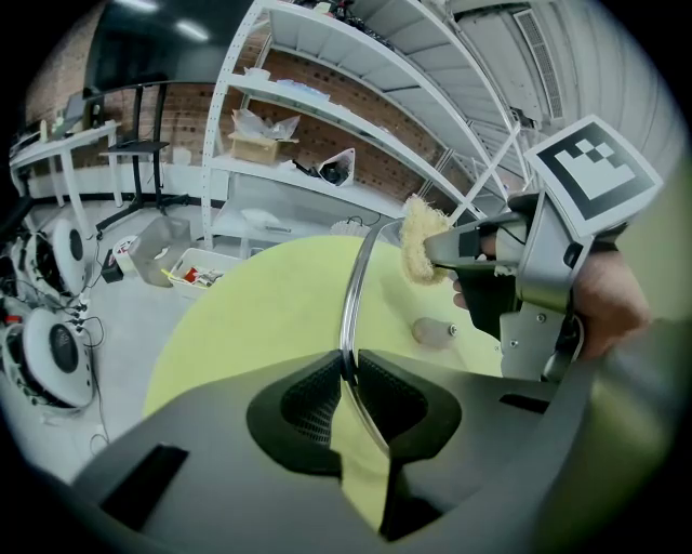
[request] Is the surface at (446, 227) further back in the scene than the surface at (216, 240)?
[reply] No.
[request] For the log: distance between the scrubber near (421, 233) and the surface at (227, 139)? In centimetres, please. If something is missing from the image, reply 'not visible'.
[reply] 113.9
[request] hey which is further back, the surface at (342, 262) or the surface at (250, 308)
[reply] surface at (342, 262)
